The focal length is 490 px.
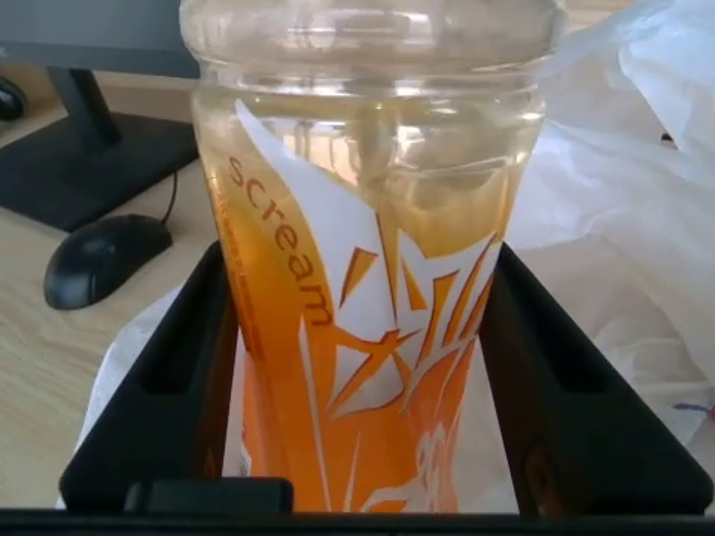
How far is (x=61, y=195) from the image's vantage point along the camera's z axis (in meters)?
0.36

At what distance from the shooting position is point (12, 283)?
292 millimetres

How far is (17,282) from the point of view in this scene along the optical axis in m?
0.29

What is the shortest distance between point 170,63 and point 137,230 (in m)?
0.10

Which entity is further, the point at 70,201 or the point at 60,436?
the point at 70,201

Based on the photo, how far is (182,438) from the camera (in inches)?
2.73

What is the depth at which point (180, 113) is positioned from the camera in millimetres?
488

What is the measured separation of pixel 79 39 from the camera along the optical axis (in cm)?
30.9

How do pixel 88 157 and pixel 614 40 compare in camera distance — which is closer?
pixel 614 40

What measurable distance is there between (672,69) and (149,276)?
0.886ft

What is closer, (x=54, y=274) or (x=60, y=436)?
(x=60, y=436)

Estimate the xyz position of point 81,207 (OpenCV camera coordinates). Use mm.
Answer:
(-207, -45, 348)

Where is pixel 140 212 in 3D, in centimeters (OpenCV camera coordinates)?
(-16.1, -4.1, 34.9)

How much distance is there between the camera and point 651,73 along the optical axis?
6.06 inches

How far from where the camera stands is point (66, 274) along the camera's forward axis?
0.26 m

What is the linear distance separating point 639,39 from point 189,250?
25.7 centimetres

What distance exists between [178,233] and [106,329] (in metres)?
0.09

